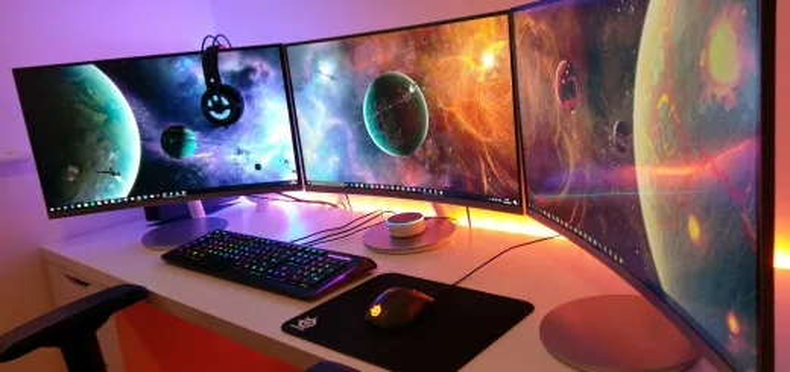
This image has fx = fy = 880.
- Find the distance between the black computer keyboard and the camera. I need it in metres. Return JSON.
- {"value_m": 1.69}
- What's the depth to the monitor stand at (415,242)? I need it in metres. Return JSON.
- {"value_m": 1.77}
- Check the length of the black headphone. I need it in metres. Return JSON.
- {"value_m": 0.20}
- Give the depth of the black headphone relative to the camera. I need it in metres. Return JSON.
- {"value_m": 1.93}
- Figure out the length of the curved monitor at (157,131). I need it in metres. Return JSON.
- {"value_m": 0.58}
